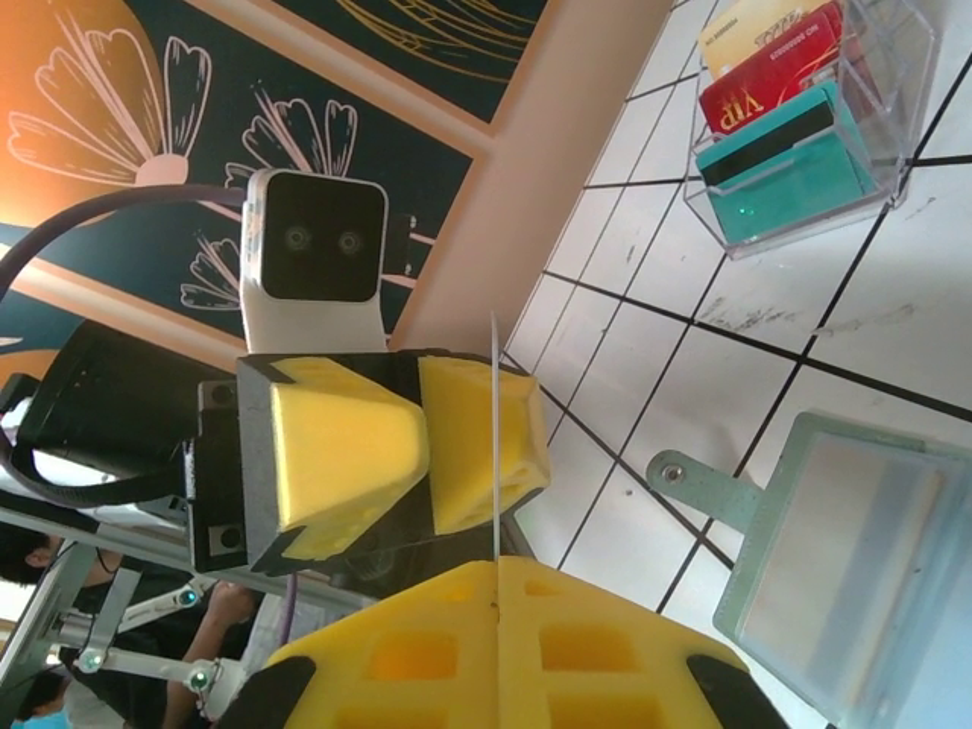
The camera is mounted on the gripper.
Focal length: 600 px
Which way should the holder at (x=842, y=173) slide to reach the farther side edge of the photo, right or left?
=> left
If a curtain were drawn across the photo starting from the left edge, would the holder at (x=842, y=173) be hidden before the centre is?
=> no
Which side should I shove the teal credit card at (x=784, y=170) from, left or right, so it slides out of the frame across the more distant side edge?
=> right
